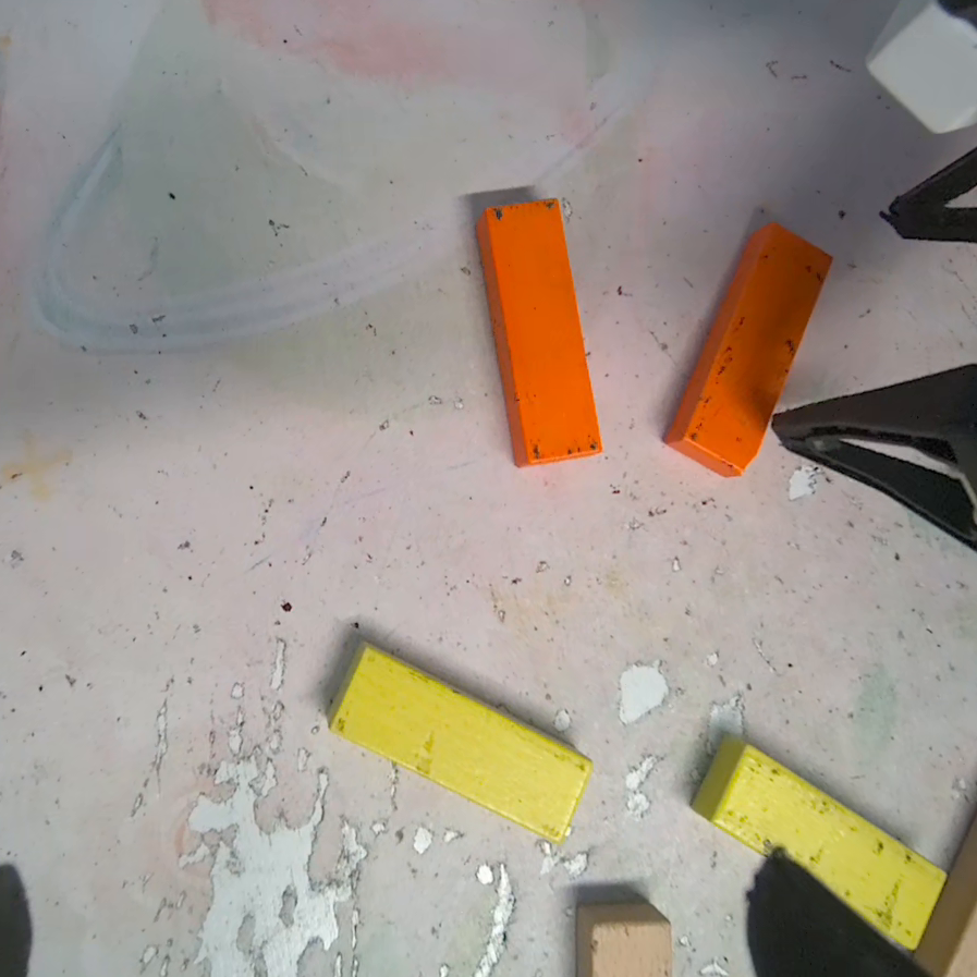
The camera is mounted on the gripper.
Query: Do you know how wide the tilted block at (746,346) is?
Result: About 33 millimeters.
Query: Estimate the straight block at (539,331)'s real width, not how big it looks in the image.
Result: About 33 millimeters.
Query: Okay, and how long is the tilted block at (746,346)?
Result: About 91 millimeters.
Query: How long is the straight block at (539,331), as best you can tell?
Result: About 89 millimeters.
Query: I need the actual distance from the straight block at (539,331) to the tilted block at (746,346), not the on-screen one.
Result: About 79 millimeters.
